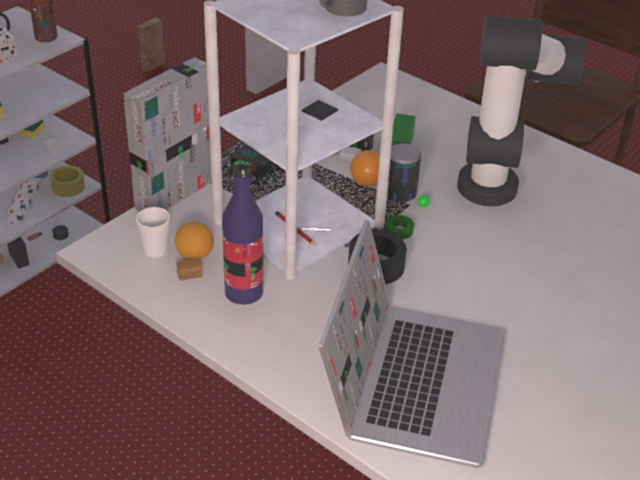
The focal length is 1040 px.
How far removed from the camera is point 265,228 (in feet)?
7.167

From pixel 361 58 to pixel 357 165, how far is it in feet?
7.032

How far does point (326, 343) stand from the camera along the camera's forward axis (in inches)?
64.89

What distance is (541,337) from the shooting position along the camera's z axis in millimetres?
1963

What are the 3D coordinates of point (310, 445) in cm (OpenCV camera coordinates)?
(-2.5, 53.9, 273.2)

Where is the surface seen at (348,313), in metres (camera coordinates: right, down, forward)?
(0.048, 0.124, 1.756)

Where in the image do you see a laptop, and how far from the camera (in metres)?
(408,369), 1.870 metres

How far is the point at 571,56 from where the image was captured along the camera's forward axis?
222.4cm

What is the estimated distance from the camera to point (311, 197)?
7.459 ft

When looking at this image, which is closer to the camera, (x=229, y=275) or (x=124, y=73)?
(x=229, y=275)

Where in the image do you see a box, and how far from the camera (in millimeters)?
[255, 160], 2335 millimeters

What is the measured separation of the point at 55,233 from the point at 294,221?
1.568 m

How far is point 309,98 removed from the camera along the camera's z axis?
2.119m

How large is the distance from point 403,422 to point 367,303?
0.223 metres

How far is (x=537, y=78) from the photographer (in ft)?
7.429

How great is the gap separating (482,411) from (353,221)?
22.53 inches

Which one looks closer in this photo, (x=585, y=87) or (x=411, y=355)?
(x=411, y=355)

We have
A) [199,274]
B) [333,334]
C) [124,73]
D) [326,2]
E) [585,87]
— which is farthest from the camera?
[124,73]

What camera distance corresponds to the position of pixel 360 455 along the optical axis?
5.680 ft
